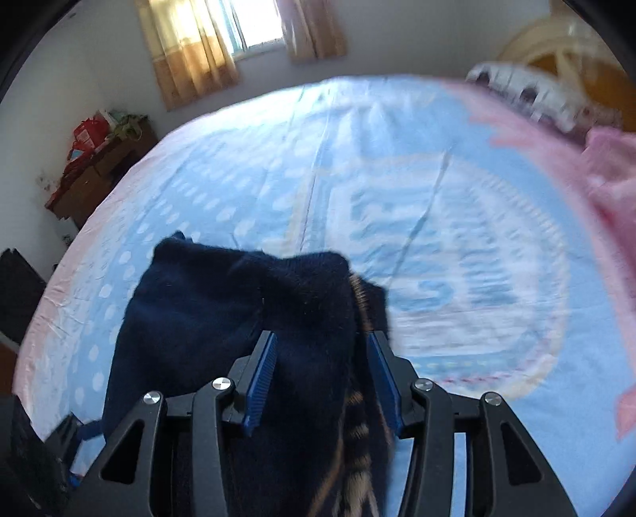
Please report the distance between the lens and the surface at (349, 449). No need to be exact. 12 cm
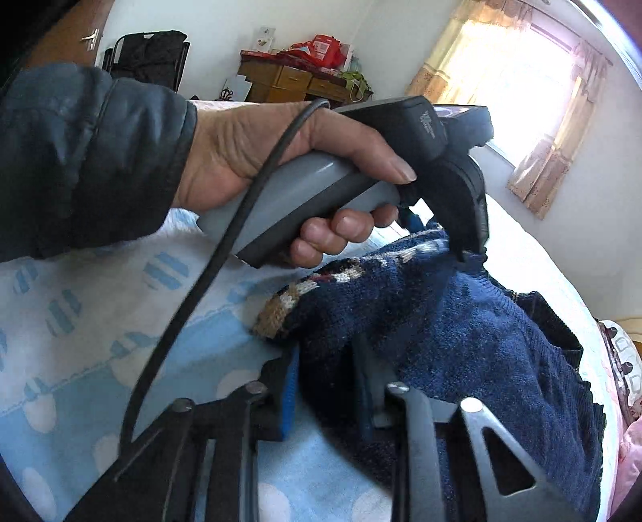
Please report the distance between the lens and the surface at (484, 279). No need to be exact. 21 cm
